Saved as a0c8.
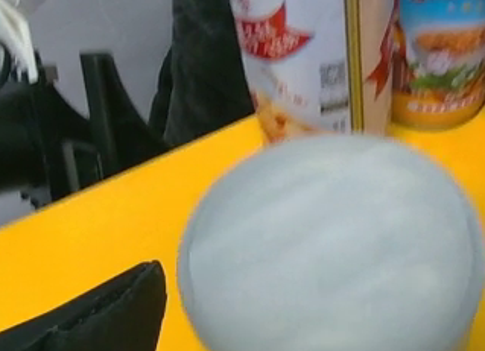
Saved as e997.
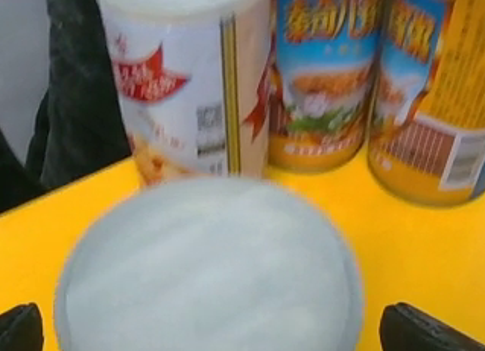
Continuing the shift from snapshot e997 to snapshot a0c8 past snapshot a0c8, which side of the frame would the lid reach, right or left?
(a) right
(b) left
(a)

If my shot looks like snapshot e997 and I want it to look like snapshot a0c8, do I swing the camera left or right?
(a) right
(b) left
(b)

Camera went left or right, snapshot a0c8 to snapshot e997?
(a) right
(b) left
(a)

